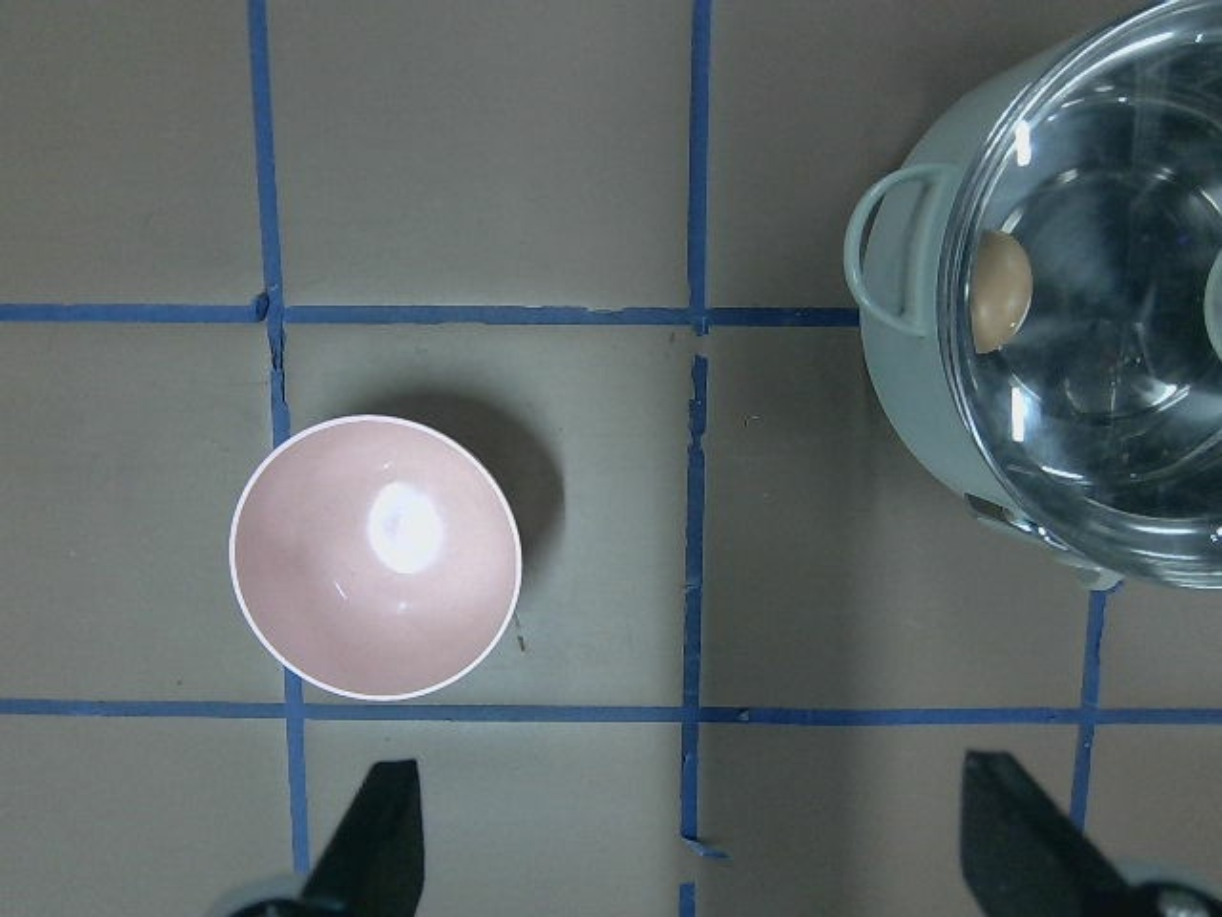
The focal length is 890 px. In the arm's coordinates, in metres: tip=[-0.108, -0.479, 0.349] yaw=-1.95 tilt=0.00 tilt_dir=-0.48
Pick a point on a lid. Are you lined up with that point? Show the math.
Lid: pixel (1079, 276)
Spot straight below the gripper: (642, 494)
Offset right in the picture ≈ 0.230 m
Offset up in the picture ≈ 0.117 m
Picture right, in the arm's axes = (cos(yaw), sin(yaw)) = (cos(-1.95), sin(-1.95)) = (-0.370, -0.929)
Picture up, in the arm's axes = (-sin(yaw), cos(yaw)) = (0.929, -0.370)
Move = offset right * picture right + offset up * picture up = 0.230 * (-0.370, -0.929) + 0.117 * (0.929, -0.370) = (0.024, -0.257) m
Goal = tip + move = (-0.108, -0.479) + (0.024, -0.257) = (-0.084, -0.736) m
Length of the move = sqrt(0.024^2 + (-0.257)^2) = 0.258 m
Lined up (within 0.02 m)? 0.258 >= 0.02, so no
